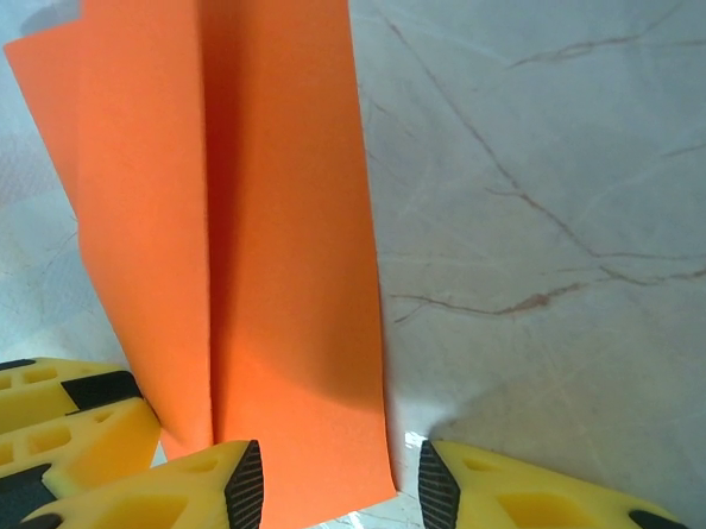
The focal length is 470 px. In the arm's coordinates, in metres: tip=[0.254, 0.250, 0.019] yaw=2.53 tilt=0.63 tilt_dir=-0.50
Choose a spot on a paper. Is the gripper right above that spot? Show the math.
Paper: pixel (256, 237)
Where the gripper would land: (366, 433)
Gap right in the picture: about -0.025 m
Gap up in the picture: about 0.040 m
Picture right, in the arm's axes = (cos(yaw), sin(yaw)) = (cos(2.53), sin(2.53)) = (-0.819, 0.574)
Picture up, in the arm's axes = (-sin(yaw), cos(yaw)) = (-0.574, -0.819)
Move = gap right * picture right + gap up * picture up = -0.025 * (-0.819, 0.574) + 0.040 * (-0.574, -0.819) = (-0.002, -0.047) m
Target = tip + move = (0.254, 0.250) + (-0.002, -0.047) = (0.252, 0.203) m
Length of the move = sqrt((-0.002)^2 + (-0.047)^2) = 0.047 m
Lined up (within 0.02 m)? 0.047 >= 0.02, so no
